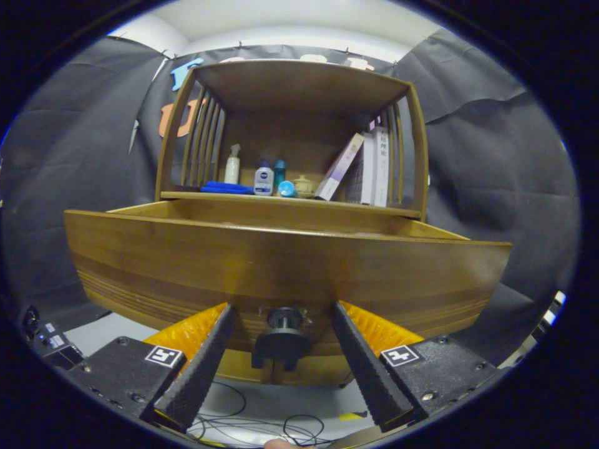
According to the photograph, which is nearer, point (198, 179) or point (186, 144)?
point (186, 144)

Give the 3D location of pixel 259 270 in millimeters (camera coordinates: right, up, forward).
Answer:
(-25, -35, 126)

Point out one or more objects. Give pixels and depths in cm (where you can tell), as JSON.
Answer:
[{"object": "teal bottle", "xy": [280, 169], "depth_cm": 62.6}, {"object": "cabinet", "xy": [292, 125], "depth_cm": 64.5}, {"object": "small cream pot", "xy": [303, 184], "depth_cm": 59.1}, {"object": "dark round knob", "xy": [281, 340]}, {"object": "drawer", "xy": [287, 262], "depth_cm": 12.5}, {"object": "pale spray bottle", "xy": [233, 164], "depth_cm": 60.7}]

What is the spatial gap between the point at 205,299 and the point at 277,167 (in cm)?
56.7

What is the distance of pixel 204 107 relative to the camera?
432 millimetres

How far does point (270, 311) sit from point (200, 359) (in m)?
0.075

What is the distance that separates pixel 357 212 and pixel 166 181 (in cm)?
38.2

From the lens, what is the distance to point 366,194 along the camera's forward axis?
1.752 feet

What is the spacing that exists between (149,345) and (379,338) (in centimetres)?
11.7

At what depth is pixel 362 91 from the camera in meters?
0.423

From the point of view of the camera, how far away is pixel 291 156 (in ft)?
2.169

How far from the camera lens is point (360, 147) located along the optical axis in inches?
21.03

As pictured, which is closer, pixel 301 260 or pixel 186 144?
pixel 301 260

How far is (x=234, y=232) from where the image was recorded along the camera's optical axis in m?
0.118

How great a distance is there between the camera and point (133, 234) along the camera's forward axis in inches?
4.49

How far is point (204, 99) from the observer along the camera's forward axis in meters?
0.437

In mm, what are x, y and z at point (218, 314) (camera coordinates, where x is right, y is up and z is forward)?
(-54, -70, 114)

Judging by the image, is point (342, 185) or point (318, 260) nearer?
point (318, 260)
